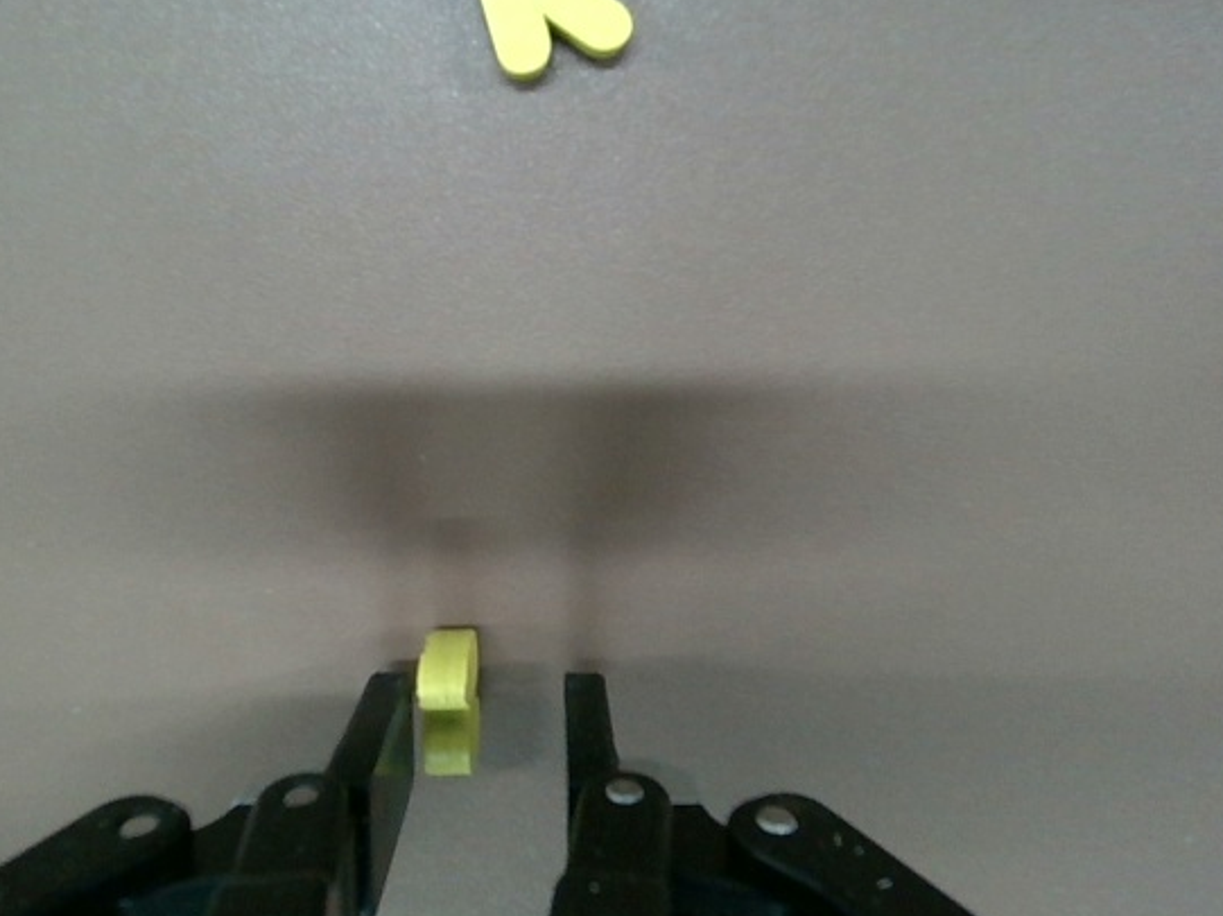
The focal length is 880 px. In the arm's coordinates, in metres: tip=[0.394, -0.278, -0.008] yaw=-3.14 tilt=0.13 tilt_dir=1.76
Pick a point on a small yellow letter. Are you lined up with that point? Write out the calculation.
Small yellow letter: at (450, 675)
Where the gripper would land: (485, 725)
Error right in the image ≈ -0.006 m
Error up in the image ≈ 0.016 m
Image right, in the arm's axes = (cos(yaw), sin(yaw)) = (cos(-3.14), sin(-3.14)) = (-1.000, -0.002)
Image up, in the arm's axes = (-sin(yaw), cos(yaw)) = (0.002, -1.000)
Move = error right · image right + error up · image up = -0.006 · (-1.000, -0.002) + 0.016 · (0.002, -1.000) = (0.006, -0.016) m
New position = tip + move = (0.394, -0.278) + (0.006, -0.016) = (0.400, -0.294) m
Length of the move = √(0.006² + (-0.016)²) = 0.017 m
Lined up (within 0.02 m)? 0.017 < 0.02, so yes
